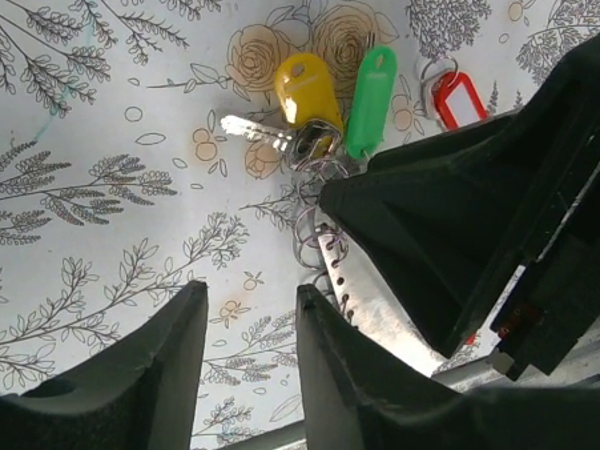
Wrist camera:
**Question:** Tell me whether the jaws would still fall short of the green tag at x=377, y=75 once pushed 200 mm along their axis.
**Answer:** no

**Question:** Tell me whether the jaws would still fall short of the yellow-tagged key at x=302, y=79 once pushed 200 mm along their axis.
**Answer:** no

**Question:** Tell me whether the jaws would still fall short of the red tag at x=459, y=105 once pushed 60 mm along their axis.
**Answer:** yes

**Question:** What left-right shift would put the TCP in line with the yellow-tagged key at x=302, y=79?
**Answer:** right by 2.2 cm

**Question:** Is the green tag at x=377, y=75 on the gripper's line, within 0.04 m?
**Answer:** no

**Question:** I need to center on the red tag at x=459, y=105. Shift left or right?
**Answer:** right

